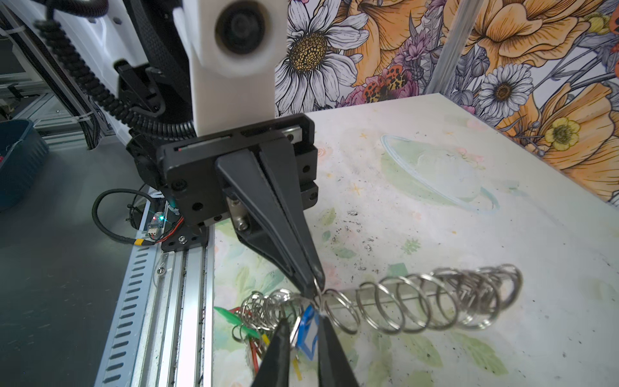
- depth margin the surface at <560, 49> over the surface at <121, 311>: 16.1 centimeters
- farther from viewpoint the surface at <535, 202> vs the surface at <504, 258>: the surface at <535, 202>
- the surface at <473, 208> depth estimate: 39.8 centimeters
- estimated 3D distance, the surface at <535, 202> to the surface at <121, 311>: 70.8 centimeters
